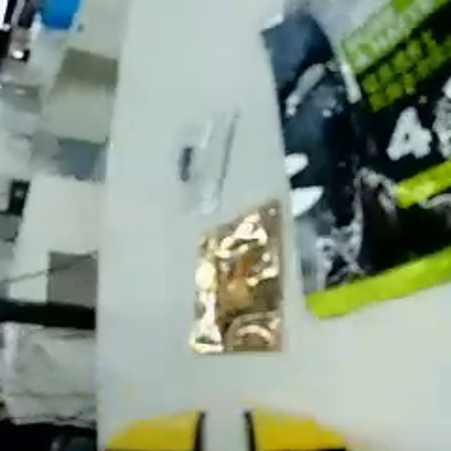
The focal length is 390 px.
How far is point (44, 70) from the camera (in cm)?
288.5
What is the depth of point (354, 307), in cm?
12.0
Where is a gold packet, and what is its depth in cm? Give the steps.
Position in the image: (239, 290)
Edge pixels: (235, 220), (235, 350)
Size in the image = 350 - 220 = 130 px
Physical size ≈ 6.1 cm
Depth = focal length × physical size / size in the image = 390 × 6.1 / 130 = 18.3 cm
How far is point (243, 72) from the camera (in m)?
0.205
